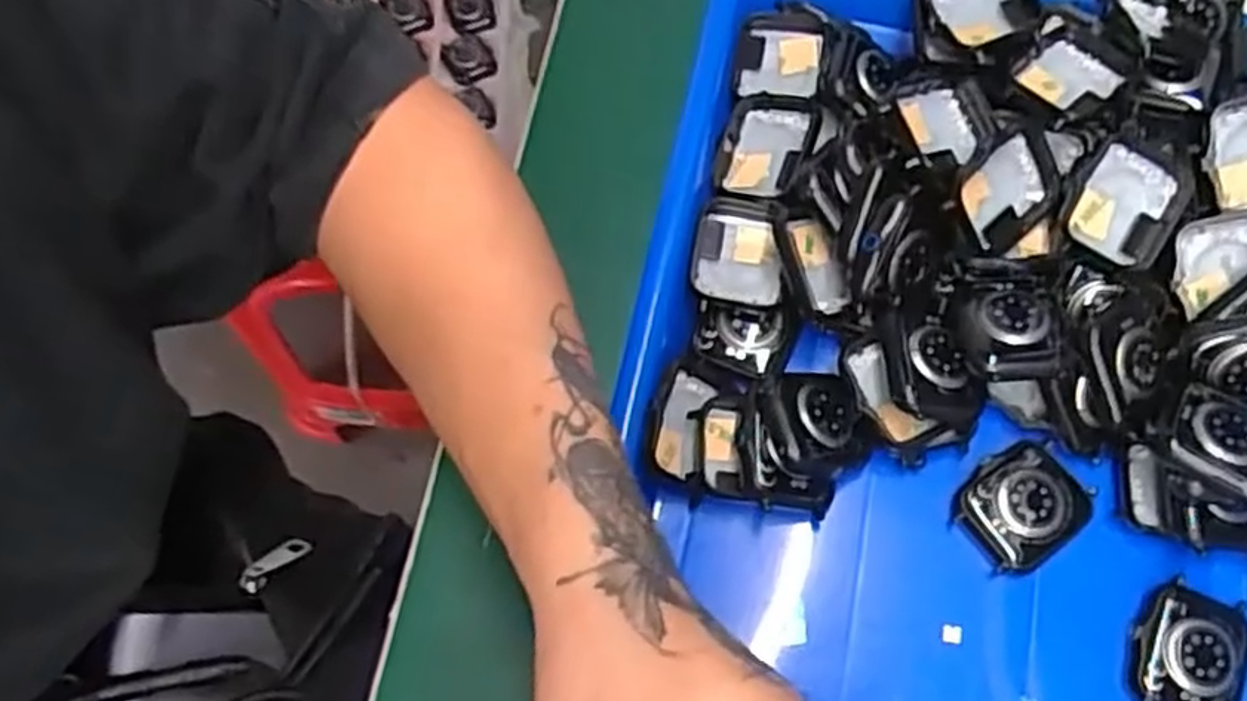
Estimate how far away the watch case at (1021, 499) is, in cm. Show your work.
Opposite edges: (978, 544), (1064, 468)
Physical size: about 4.1 cm
Apparent size = sqrt((1064 - 978)^2 + (544 - 468)^2) = 115 px
Focal length: about 940 px
Depth = focal length * physical size / apparent size = 940 * 4.1 / 115 = 33.5 cm
